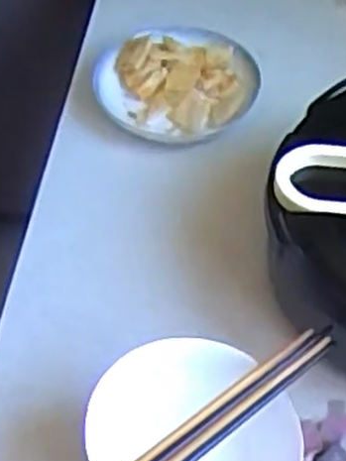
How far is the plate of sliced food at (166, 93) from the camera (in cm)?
84.7
